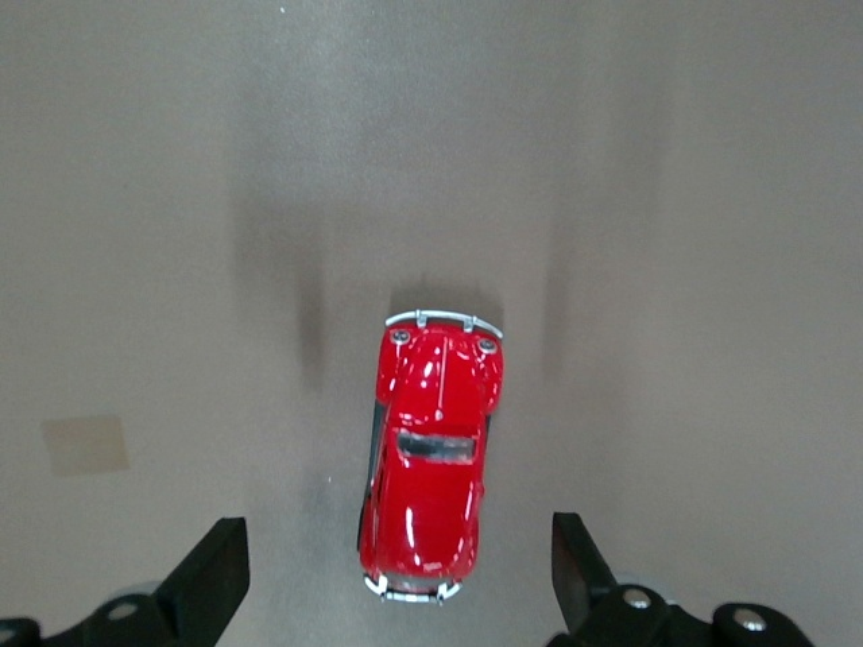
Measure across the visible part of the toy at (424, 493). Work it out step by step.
Physical size ≈ 11.6 cm
Edge pixels: (412, 601), (447, 312)
Size in pixels = √((447 - 412)² + (601 - 312)²) = 291 px
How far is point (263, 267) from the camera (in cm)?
18.9
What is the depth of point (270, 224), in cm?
18.7
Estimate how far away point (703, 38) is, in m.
0.185
